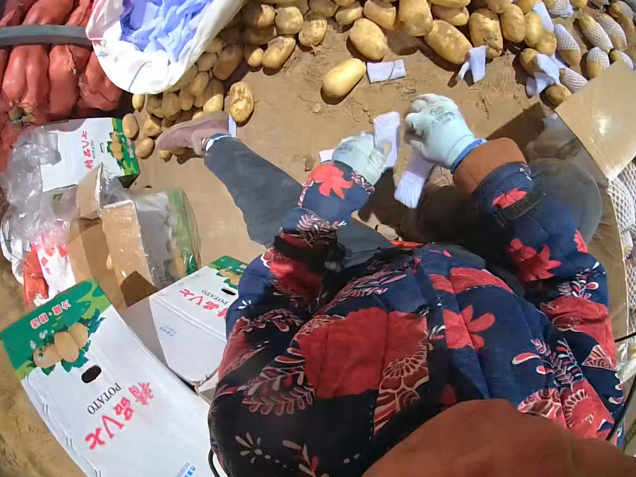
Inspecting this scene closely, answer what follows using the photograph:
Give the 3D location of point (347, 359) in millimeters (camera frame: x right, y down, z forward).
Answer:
(22, 93, 191)

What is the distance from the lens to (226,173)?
67.3 cm

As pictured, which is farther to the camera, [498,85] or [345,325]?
[498,85]

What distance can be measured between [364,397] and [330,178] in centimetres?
28.5

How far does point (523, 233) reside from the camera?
256 millimetres

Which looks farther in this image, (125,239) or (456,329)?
(125,239)

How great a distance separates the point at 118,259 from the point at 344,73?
2.603ft

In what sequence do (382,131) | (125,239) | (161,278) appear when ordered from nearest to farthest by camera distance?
1. (382,131)
2. (125,239)
3. (161,278)

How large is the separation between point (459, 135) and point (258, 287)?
0.34 metres

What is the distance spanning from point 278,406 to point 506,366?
0.550 ft

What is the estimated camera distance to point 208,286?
2.336 feet

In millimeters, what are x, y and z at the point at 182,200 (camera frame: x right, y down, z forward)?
(-509, -143, 917)

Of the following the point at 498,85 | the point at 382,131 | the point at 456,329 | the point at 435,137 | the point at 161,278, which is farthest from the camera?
the point at 161,278

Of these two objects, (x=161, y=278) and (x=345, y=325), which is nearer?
(x=345, y=325)

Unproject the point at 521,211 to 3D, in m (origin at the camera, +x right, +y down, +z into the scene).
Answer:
(0.244, -0.034, 0.258)

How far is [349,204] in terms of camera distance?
379 mm

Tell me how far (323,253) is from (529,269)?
0.30 m

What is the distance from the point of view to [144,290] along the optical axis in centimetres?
65.7

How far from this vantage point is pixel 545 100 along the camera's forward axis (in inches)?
17.72

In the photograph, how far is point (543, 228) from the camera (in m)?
0.23

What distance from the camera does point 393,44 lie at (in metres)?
0.56

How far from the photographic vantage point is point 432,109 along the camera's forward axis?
0.31 metres

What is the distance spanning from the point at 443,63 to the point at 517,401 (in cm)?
72.8
